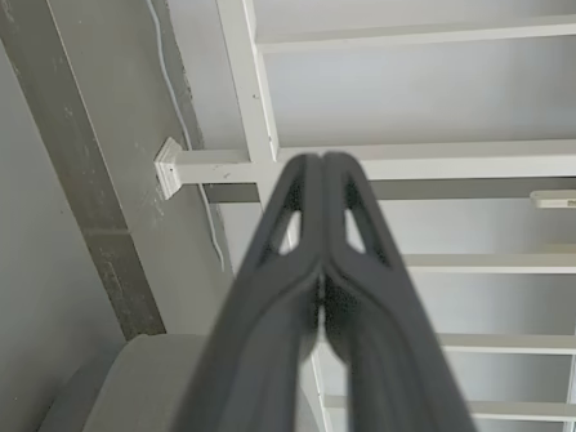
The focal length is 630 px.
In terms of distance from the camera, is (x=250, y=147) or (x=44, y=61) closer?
(x=44, y=61)

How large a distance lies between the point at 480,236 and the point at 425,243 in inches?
3.99

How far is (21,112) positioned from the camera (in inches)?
29.15

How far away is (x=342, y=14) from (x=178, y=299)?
1.766ft

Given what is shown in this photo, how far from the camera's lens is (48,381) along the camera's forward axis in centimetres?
80.8

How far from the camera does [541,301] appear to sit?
3.978ft

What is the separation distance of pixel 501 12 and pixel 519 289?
20.92 inches

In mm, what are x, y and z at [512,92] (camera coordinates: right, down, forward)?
(389, -214, 1061)

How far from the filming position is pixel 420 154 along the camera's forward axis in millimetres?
888

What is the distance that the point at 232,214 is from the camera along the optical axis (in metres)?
1.221

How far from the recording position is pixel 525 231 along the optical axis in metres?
1.155

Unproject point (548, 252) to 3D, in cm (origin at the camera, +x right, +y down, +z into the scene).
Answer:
(44.1, 6.0, 106.7)

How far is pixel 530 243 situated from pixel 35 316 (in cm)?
84.4

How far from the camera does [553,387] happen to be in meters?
1.291

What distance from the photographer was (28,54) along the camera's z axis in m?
0.707

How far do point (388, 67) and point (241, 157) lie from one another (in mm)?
323

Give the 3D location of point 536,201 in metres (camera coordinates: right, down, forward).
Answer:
(0.393, -0.023, 0.987)

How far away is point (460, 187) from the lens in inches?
43.93

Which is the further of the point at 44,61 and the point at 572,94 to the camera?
the point at 572,94

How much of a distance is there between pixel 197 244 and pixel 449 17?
1.889 ft
